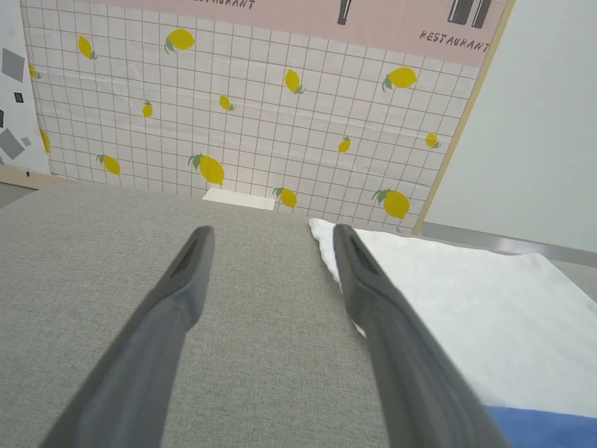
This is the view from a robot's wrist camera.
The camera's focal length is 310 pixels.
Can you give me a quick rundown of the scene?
A two-finger gripper is reaching over a grey textured surface with a white cloth on the right and a bit of blue at the lower right corner. Behind it is a gridded backdrop printed with yellow lemons, with a pink strip along the top reading RESTAURANT. A plain pale panel stands at the right.
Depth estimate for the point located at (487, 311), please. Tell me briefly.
Looks like 13.5 inches.
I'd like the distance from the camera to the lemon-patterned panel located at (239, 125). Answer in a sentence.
The camera is 33.8 inches from the lemon-patterned panel located at (239, 125).
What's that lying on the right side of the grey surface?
A white cloth
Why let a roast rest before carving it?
Resting lets the juices settle back through the meat so less runs out when you cut it.
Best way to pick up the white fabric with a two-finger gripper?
Pinch a raised edge or fold and lift gently
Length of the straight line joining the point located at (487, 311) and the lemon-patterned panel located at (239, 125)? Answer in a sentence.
I'd say 29.1 inches.
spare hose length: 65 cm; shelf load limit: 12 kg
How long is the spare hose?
65 cm
